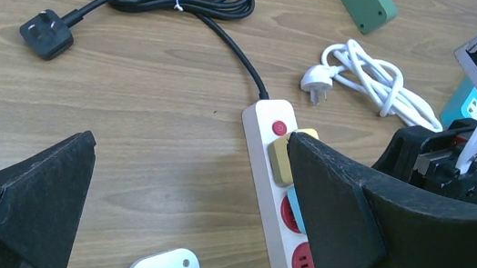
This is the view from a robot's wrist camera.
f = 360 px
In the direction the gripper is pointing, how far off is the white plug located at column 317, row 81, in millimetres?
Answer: about 182 mm
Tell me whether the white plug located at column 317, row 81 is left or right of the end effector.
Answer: right
